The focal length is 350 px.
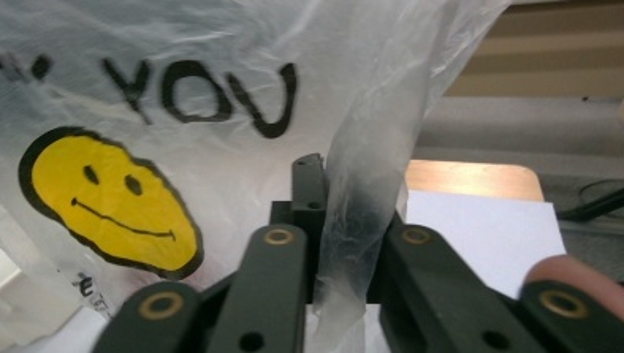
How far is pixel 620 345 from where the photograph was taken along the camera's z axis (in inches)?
1.97

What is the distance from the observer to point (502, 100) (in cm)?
210.9

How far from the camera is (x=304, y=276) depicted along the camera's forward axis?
64 millimetres

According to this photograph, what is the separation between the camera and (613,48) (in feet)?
3.97

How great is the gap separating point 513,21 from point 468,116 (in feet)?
2.69

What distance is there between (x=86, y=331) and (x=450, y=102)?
7.487ft

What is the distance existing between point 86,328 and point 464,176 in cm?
45.9

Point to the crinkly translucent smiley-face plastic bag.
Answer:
(211, 141)

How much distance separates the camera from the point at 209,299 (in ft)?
0.20

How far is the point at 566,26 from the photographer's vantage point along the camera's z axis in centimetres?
121.4

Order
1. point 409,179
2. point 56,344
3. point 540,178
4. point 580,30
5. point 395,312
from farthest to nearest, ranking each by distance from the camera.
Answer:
point 540,178 > point 580,30 > point 409,179 > point 56,344 > point 395,312

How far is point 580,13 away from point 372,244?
60.79 inches

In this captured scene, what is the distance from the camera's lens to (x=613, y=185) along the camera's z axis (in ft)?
4.49

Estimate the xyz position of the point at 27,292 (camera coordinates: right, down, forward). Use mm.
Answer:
(-236, 96, 283)

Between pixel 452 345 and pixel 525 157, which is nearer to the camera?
pixel 452 345

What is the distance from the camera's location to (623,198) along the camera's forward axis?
113.3 cm

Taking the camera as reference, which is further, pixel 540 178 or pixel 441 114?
pixel 441 114

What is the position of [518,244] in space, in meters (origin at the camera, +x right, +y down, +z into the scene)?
(0.195, 0.064, 0.326)
